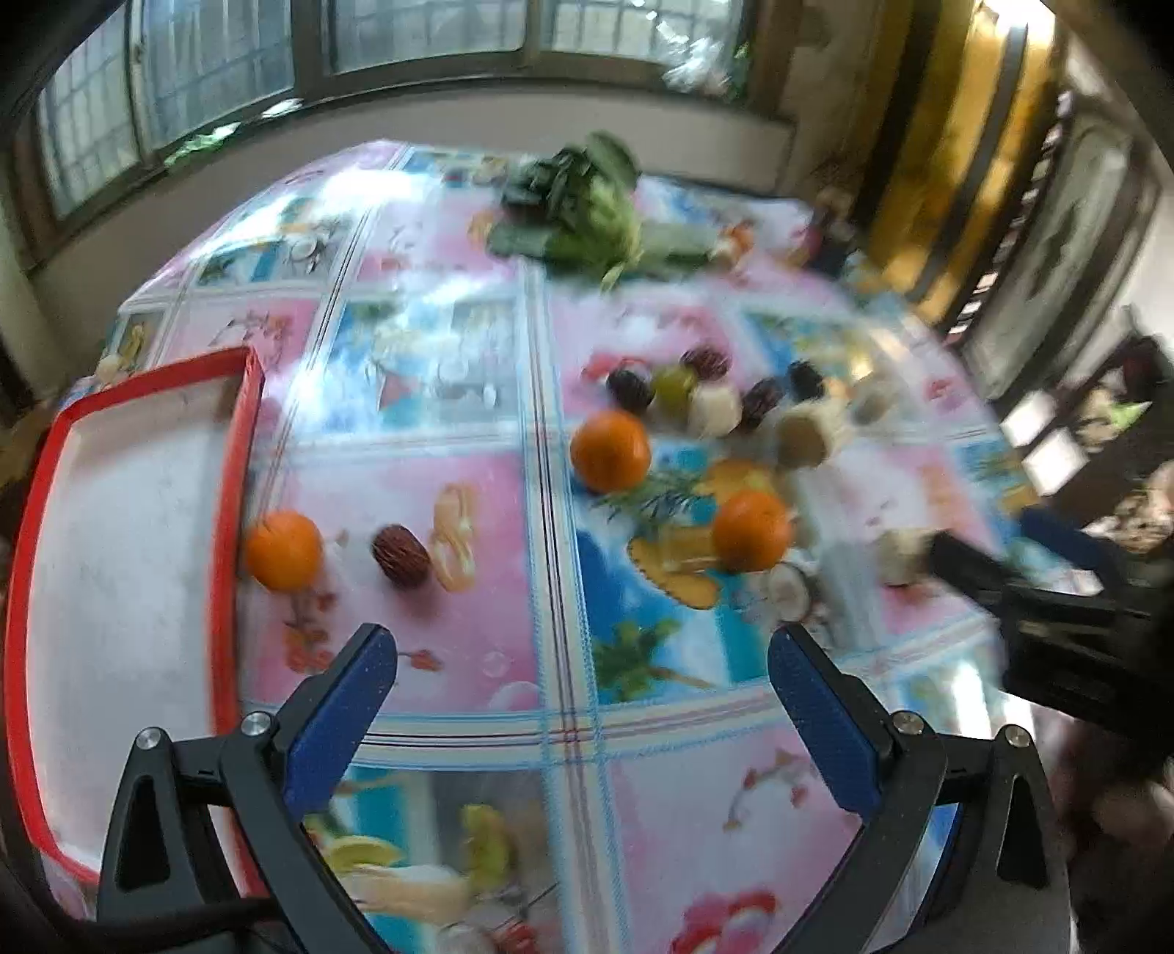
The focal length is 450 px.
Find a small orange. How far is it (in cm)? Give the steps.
Location: (752, 525)
Edge pixels: (738, 492), (764, 570)
Size in the image = √((764 − 738)² + (570 − 492)²) = 82 px
Physical size ≈ 3.4 cm
Depth = focal length × physical size ÷ size in the image = 450 × 3.4 ÷ 82 = 18.7 cm
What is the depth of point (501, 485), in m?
0.201
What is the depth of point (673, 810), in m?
0.132
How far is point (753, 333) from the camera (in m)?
0.291
